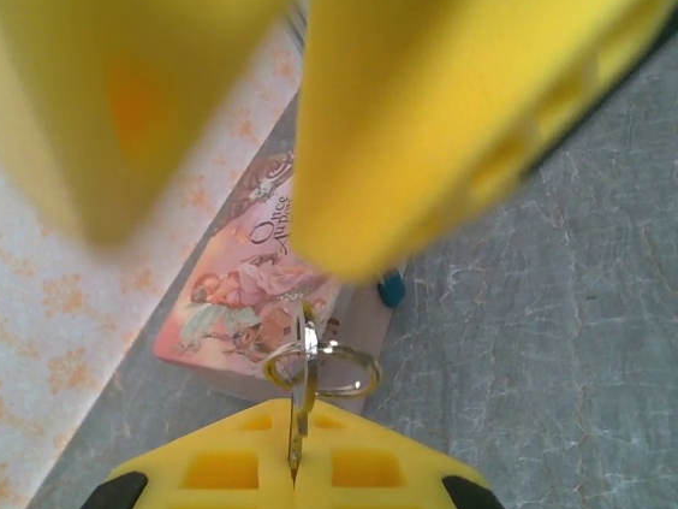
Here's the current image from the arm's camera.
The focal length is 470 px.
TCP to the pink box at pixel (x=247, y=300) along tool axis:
10 in
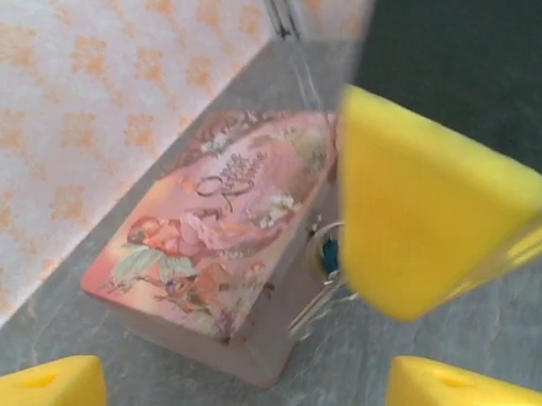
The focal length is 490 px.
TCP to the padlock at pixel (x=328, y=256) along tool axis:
11 in
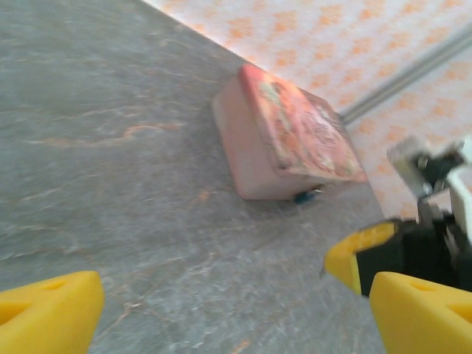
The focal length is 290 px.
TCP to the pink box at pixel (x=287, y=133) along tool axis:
12 in
